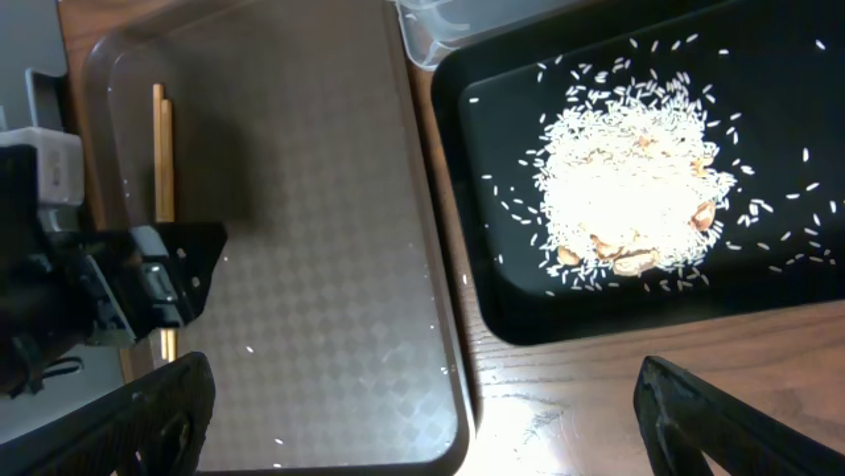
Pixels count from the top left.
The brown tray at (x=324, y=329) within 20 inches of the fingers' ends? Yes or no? yes
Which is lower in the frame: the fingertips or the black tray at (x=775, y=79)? the fingertips
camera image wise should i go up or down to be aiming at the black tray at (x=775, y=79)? up
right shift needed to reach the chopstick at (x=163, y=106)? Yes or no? no
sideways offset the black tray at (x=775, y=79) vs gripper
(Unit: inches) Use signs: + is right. +8.2
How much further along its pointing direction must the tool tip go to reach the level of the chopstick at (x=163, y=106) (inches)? 12.0
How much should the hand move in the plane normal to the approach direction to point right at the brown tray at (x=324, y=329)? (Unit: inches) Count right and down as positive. (-3.0, +5.3)
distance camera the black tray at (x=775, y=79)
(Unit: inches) 9.8
